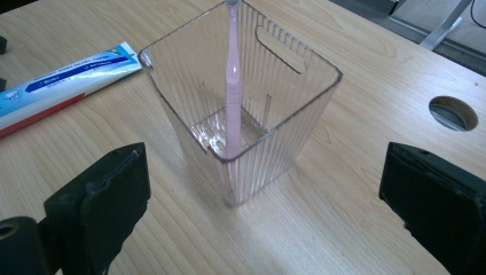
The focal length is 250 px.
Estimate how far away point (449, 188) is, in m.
0.061
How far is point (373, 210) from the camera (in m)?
0.221
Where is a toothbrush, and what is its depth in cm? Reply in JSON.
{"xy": [233, 77], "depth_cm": 19.4}
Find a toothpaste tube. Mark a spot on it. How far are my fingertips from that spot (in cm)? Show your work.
Where the fingertips would meet: at (262, 151), depth: about 11.2 cm
Toothpaste tube: at (45, 94), depth: about 25.7 cm
Forward = object depth - fingertip depth = 25.7 - 11.2 = 14.5 cm
Right of the fingertips: about -21.4 cm
Down from the fingertips: about -5.1 cm
Distance = sqrt(forward^2 + right^2 + down^2) = sqrt(14.5^2 + (-21.4)^2 + (-5.1)^2) = 26.3 cm
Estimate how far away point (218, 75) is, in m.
0.238
